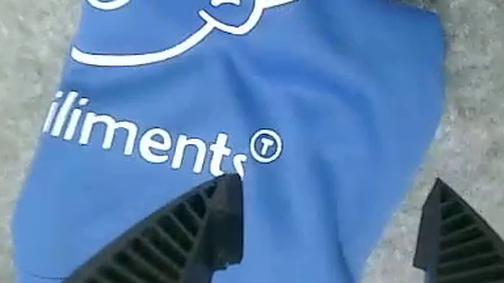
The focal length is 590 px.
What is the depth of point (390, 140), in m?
0.217
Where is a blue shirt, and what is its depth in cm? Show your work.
Pixel: (215, 63)
Edges: (56, 95), (384, 225)
Apparent size = √((384 − 56)² + (225 − 95)²) = 353 px
Physical size ≈ 14.0 cm
Distance = focal length × physical size ÷ apparent size = 590 × 14.0 ÷ 353 = 23.4 cm
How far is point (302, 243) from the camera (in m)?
0.228
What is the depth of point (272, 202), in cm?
22.8
